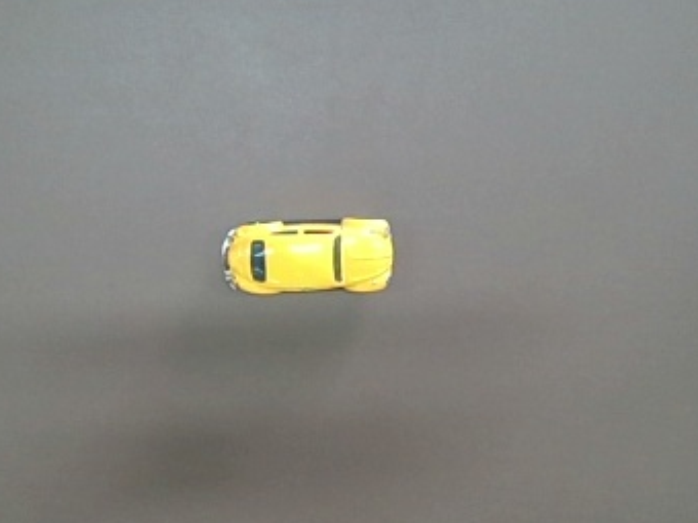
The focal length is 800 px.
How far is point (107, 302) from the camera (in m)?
0.53
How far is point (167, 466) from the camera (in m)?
0.55
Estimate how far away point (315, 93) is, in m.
0.51
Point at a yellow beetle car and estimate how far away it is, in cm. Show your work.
Position in the image: (269, 257)
Endpoints: (222, 258), (393, 254)
Span in pixels = √((393 - 222)² + (258 - 254)²) = 171 px
Real span ≈ 10.8 cm
Distance from the camera = focal length × real span / span in pixels = 800 × 10.8 / 171 = 50.5 cm
